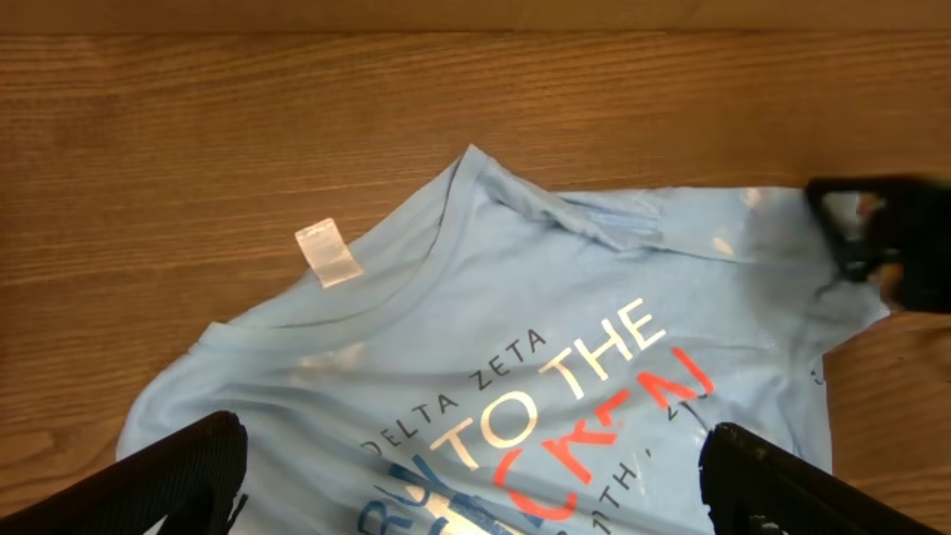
<question>Forward distance along the approach axis, fingertips to the fabric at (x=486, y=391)? Reply in plain English.</question>
<answer>18.0 centimetres or so.</answer>
<question>Is the small white rectangular label positioned less than 10 centimetres from the arm's fingertips?</question>
<answer>no</answer>
<question>Sideways move to line up with the fabric, please. Reply in plain English.</question>
<answer>About 0.7 centimetres to the right.</answer>
